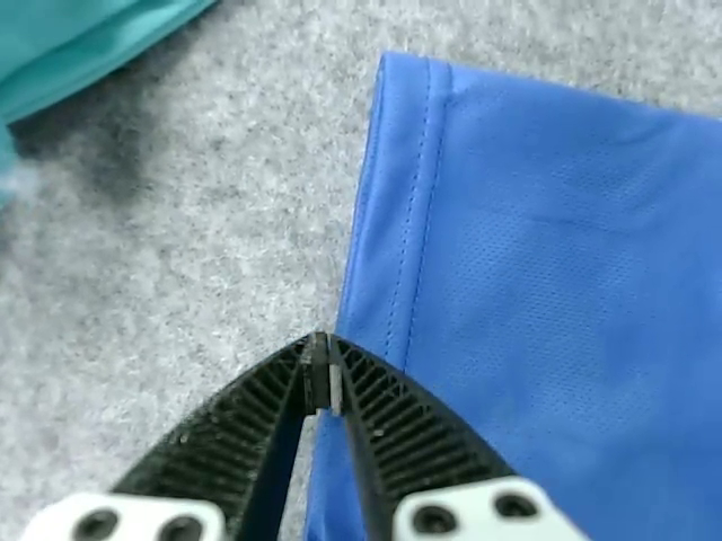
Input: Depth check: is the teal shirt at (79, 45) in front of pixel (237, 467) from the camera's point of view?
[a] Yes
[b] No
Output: b
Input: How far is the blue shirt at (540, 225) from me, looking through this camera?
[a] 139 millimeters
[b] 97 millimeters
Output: a
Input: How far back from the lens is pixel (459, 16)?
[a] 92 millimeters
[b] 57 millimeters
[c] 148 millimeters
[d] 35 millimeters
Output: c
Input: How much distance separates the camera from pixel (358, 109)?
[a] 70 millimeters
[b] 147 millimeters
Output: b
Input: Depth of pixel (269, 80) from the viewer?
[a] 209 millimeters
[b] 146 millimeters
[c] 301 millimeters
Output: b
